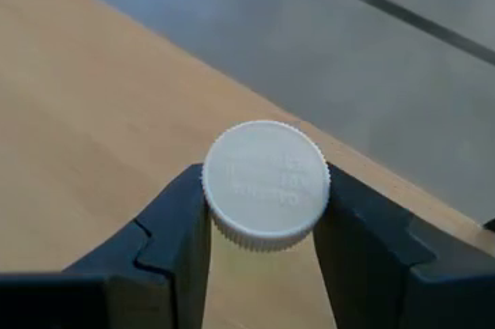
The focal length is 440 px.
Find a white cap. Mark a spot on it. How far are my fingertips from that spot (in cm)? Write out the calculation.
Where the fingertips would meet: at (265, 182), depth ≈ 10.9 cm
White cap: at (265, 180), depth ≈ 8.9 cm
Ahead = object depth - fingertip depth = 8.9 - 10.9 = -2.0 cm
Right of the fingertips ≈ -0.2 cm
Down from the fingertips ≈ -0.4 cm
Total distance = √(ahead² + right² + down²) = √((-2.0)² + (-0.2)² + (-0.4)²) = 2.0 cm
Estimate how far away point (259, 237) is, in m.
0.083
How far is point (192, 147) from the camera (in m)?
0.180
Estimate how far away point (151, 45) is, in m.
0.208
